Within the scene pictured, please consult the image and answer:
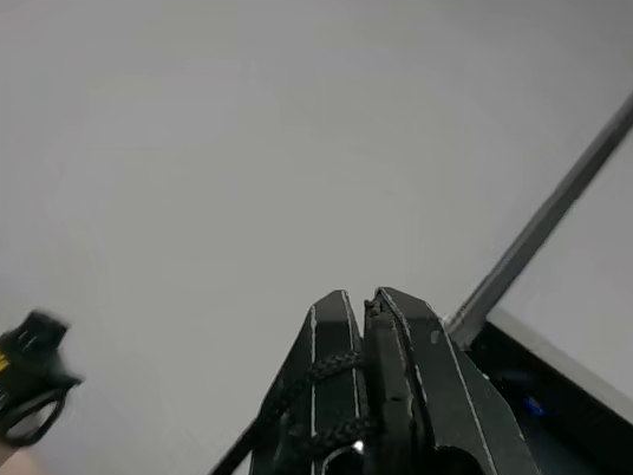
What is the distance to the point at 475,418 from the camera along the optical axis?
0.061 m

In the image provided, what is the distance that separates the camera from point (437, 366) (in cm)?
6.7

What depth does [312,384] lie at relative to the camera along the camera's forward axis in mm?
65

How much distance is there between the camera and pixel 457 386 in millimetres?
65

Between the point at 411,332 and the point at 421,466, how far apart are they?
2.0cm

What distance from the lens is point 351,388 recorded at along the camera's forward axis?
65mm

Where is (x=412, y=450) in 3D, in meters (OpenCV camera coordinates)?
(0.013, 0.028, 0.060)

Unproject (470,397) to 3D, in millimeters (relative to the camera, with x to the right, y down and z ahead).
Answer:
(21, 22, 64)

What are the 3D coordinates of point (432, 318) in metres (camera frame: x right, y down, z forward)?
(0.020, 0.014, 0.078)

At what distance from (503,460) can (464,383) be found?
0.012 m

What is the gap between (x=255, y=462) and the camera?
0.063 m

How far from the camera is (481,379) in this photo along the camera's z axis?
67 mm

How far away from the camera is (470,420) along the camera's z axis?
0.060 meters

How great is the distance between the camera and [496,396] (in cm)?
6.5
